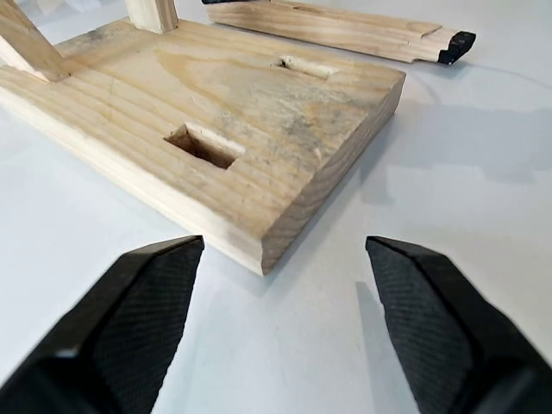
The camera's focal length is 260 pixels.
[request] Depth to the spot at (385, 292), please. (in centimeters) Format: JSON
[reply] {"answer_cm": 8.4}
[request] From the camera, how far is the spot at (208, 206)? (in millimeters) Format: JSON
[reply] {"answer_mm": 105}
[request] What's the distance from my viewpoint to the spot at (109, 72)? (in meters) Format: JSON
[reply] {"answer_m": 0.174}
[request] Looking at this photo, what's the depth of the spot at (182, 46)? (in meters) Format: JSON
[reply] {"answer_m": 0.200}
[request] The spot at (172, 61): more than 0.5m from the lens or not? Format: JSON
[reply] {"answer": false}
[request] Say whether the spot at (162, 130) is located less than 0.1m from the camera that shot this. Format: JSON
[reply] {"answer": false}
